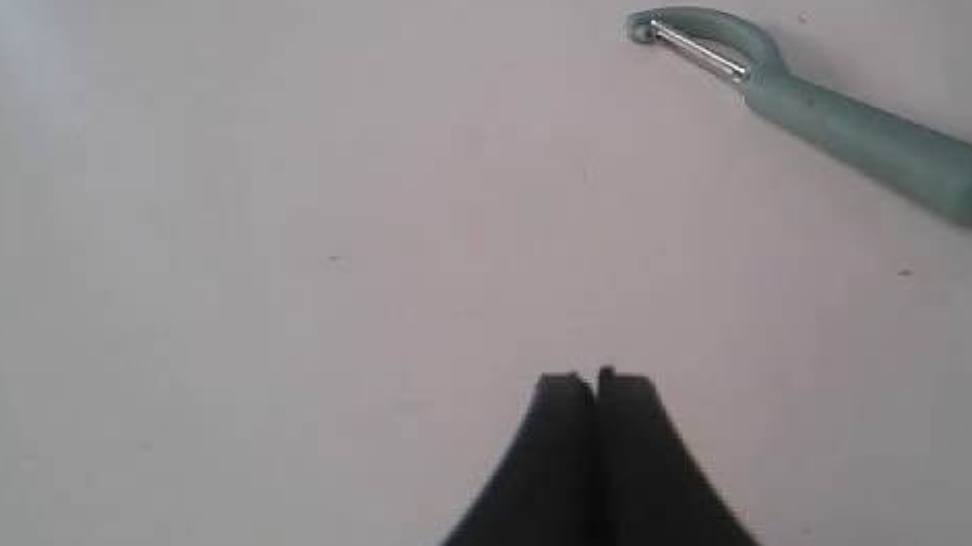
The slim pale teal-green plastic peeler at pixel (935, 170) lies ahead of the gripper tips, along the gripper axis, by 18.3 centimeters.
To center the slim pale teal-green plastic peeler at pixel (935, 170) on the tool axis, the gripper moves 10.4 centimeters to the right and 3.2 centimeters down.
